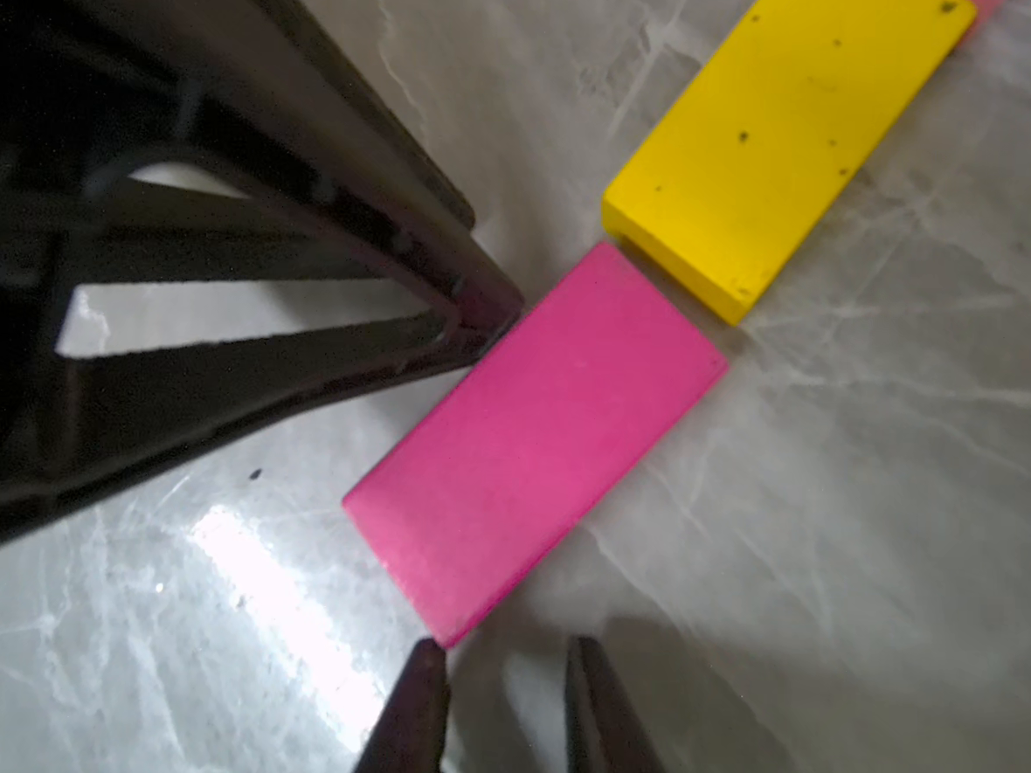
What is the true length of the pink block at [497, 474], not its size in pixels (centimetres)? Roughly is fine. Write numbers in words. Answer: six centimetres
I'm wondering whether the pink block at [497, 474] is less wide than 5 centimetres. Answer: yes
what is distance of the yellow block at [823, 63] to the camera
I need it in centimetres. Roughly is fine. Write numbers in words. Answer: ten centimetres
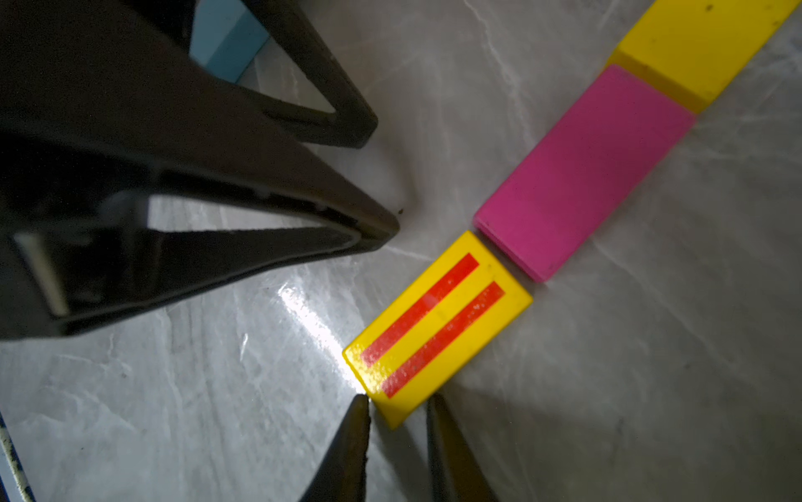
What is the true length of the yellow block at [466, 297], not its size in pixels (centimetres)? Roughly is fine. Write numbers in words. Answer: six centimetres
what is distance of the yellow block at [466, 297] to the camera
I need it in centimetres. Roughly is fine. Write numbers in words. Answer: nine centimetres
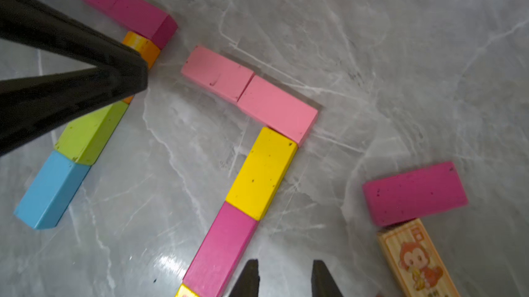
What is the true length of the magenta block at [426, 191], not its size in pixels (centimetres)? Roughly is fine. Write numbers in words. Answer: six centimetres
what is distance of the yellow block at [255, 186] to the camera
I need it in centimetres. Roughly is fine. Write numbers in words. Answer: fifteen centimetres
